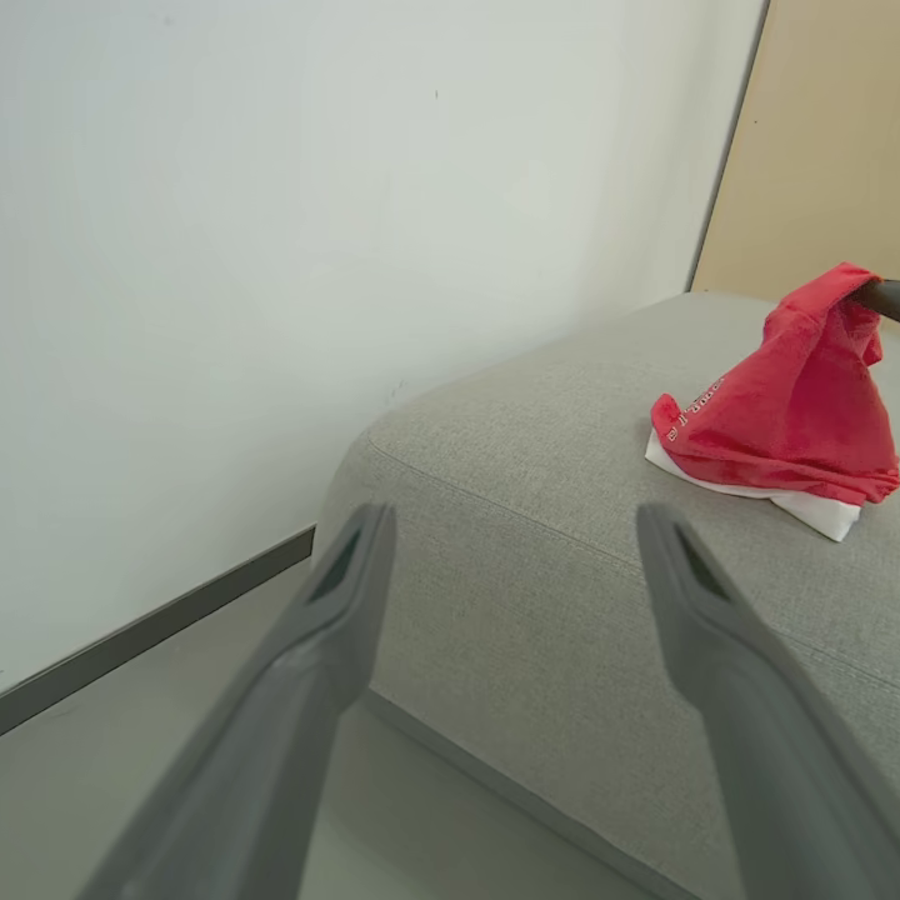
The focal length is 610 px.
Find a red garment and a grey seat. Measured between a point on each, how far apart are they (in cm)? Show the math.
Red garment: pixel (781, 429), depth ≈ 39.8 cm
Grey seat: pixel (520, 679), depth ≈ 44.7 cm
Offset in the image plane ≈ 25.1 cm
Depth offset = 44.7 − 39.8 = 4.9 cm
Straight-line distance = √(offset in the image plane² + depth offset²) = √(25.1² + 4.9²) = 25.6 cm
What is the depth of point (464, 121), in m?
0.796
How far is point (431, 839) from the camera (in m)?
0.561
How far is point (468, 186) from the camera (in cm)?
85.9
